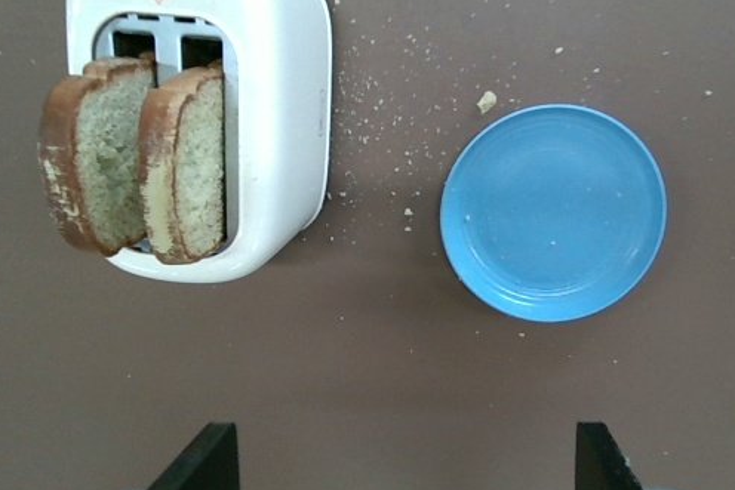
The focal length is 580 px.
The horizontal and vertical correction to target the plate at (x=553, y=207) is 108 mm right and 40 mm up.
In the plane at right angles to the fingers, the tool must move to align with the bread slice at (x=92, y=108) by 174 mm left and 107 mm up.
Moving straight along its axis, the tool tip reaches the level of the bread slice at (x=92, y=108) after 143 mm.
The approach depth from the fingertips to the plate at (x=553, y=207) is about 361 mm.
